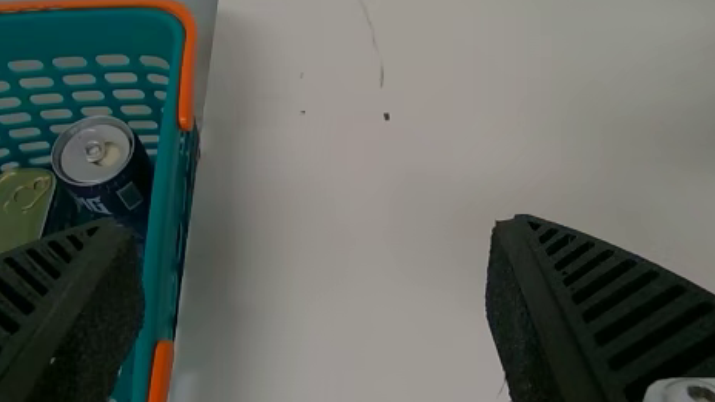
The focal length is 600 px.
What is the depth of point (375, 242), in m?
0.372
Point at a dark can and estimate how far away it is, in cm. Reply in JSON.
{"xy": [99, 159], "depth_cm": 39.2}
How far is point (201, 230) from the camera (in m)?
0.379
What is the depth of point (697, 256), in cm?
36.4
